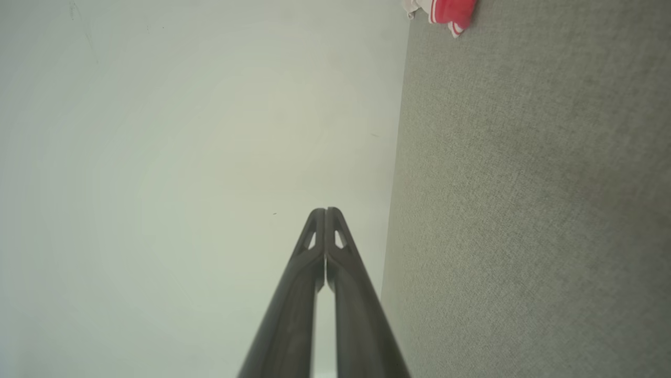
Query: Nearer to camera: point x=144, y=144, or point x=456, y=129? Tell me briefly.
Result: point x=456, y=129
Query: How far off is point x=111, y=258 from whoever took this picture? Answer in centimetres. Tell me briefly.
Result: 56.7 centimeters.
Query: How much farther off is point x=104, y=202 than point x=609, y=240? Answer in centimetres. Tell me briefly.
Result: Point x=104, y=202 is farther by 41.0 centimeters.
Query: How far off is point x=427, y=137 from whoever took this picture? Answer in centimetres. Tell me briefly.
Result: Close to 28.3 centimeters.
